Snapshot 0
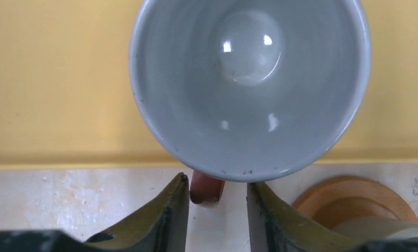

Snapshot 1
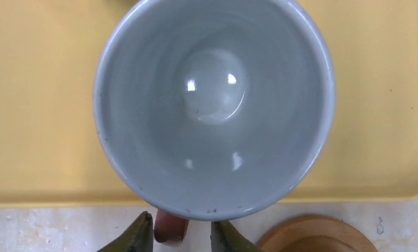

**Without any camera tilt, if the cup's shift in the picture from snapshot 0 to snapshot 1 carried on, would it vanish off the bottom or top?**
Bottom

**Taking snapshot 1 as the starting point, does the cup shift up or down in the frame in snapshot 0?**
Up

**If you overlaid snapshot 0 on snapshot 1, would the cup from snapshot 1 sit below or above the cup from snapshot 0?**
Below

